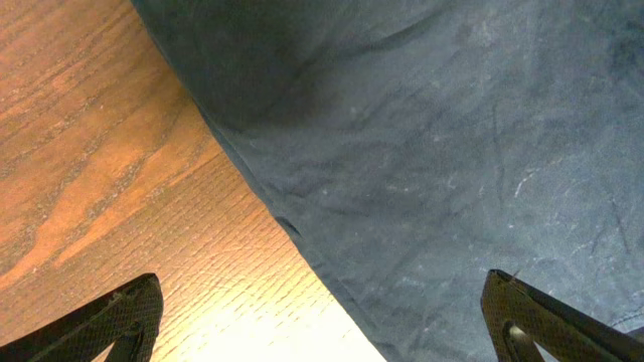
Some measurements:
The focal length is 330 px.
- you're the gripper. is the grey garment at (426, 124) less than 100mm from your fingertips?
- No.
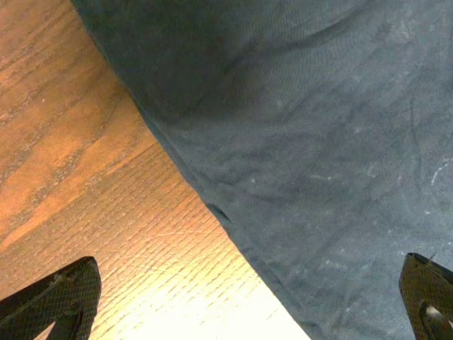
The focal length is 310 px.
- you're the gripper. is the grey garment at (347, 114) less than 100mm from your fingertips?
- No.
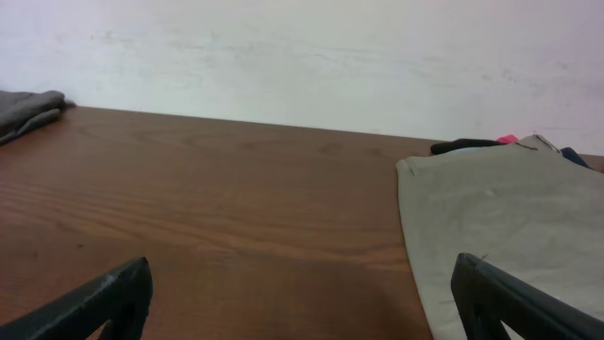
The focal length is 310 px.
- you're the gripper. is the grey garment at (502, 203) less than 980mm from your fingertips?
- Yes.
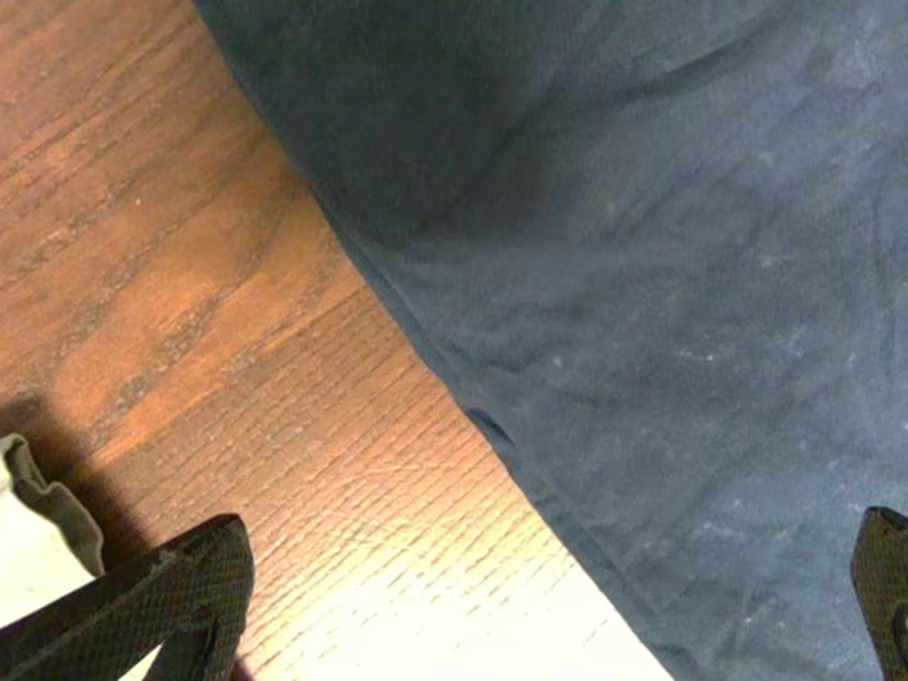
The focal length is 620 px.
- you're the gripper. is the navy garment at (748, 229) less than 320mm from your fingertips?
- Yes.
